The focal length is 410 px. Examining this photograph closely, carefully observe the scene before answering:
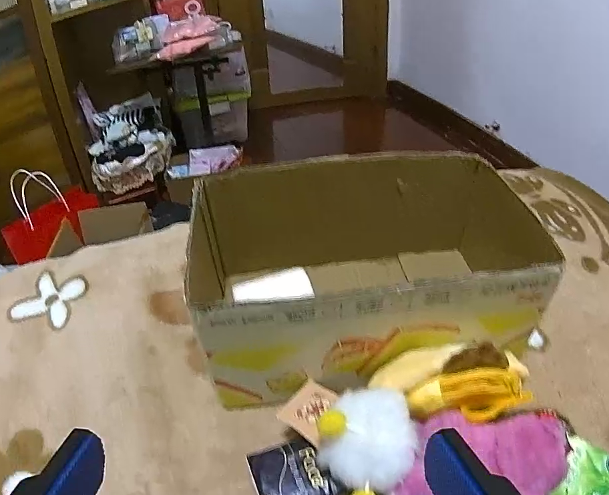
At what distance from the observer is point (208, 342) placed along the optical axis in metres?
0.227

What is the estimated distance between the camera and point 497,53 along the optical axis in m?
1.403

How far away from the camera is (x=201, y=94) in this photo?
1.224 metres

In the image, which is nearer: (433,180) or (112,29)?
(433,180)

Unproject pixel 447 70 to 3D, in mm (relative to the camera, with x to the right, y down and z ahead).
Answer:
(672, -848, 1736)

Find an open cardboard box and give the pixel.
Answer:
(371, 276)

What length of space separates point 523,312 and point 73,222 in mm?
873

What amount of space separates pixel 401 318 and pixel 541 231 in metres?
0.129

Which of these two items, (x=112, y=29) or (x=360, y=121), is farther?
(x=360, y=121)

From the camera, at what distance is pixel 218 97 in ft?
4.748

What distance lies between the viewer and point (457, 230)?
1.261 ft

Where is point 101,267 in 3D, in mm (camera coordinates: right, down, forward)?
(-216, 16, 405)

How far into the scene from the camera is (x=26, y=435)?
24.9 cm

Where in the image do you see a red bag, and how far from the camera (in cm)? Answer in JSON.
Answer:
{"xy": [41, 235], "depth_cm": 75.0}

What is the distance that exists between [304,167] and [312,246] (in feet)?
0.264

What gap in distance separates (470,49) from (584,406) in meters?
1.691

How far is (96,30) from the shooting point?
1.151m

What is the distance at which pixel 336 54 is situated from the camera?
2060 millimetres
